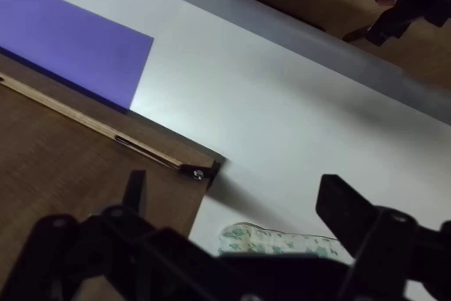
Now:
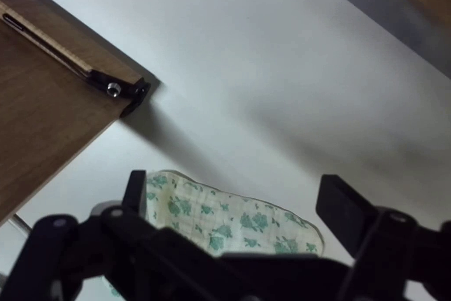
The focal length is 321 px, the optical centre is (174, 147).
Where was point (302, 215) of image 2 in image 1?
hidden
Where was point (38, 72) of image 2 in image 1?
[147, 173]
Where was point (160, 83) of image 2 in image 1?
[226, 159]
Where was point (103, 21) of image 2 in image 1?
[177, 122]
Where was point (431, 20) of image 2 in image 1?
[424, 86]
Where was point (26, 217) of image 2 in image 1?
hidden
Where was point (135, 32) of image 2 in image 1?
[202, 126]
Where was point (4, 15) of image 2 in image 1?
[116, 137]
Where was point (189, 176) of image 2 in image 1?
[258, 225]
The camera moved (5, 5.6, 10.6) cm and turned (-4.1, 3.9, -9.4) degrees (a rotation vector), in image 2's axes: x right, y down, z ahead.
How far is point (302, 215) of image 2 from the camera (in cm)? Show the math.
In image 1: hidden, so can't triangulate
Depth ≈ 32.5 cm
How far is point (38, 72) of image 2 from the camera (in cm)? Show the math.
In image 1: (147, 173)
Lens distortion: small
Without the rotation = (147, 173) rotated by (4.1, -3.9, 9.4) degrees = (123, 144)
Shift in x = 123 − 38 = 85 px
Pixels from centre = 123 − 174 = -51 px
Depth = (focal length × move right − pixels from centre × move ahead) / shift = (321 × 5 − (-51) × 10.6) / 85 = (1605 − (-540.6)) / 85 = 2145.6 / 85 = 25.2 cm
